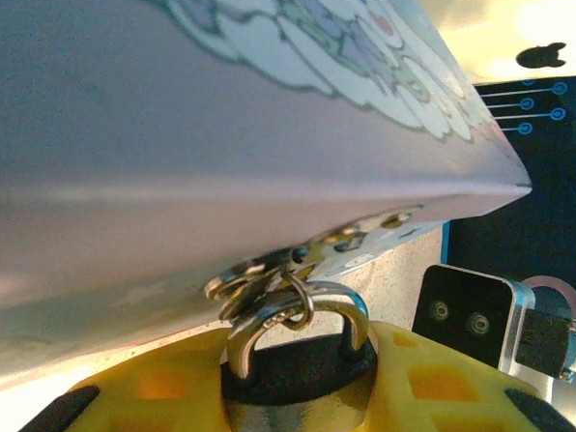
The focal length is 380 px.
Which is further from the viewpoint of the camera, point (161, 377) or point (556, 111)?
point (556, 111)

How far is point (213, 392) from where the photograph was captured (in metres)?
0.063

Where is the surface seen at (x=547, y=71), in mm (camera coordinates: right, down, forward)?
(261, -146, 368)

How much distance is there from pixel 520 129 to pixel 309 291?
608 millimetres

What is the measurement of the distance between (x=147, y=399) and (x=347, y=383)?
0.036 metres

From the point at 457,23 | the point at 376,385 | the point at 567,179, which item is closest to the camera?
the point at 376,385

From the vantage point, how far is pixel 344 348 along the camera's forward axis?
3.01 inches

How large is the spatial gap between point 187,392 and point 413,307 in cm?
43.5

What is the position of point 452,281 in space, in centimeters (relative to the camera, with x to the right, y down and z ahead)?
(7.4, 3.0, 16.8)

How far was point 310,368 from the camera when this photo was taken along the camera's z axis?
7.5 cm

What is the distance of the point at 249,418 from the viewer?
2.85 inches

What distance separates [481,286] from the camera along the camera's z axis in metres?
0.159

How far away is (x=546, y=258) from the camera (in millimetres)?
529

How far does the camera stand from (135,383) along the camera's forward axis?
66 mm

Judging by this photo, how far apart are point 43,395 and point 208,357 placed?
0.101m

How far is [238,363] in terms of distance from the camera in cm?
7.0

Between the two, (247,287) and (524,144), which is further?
(524,144)

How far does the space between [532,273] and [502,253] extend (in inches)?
1.86

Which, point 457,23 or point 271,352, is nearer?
point 271,352

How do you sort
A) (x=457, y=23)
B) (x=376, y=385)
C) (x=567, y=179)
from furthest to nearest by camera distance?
(x=567, y=179)
(x=457, y=23)
(x=376, y=385)

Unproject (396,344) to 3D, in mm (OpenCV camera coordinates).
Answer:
(23, 27, 79)

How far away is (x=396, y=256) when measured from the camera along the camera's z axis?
40.3 centimetres
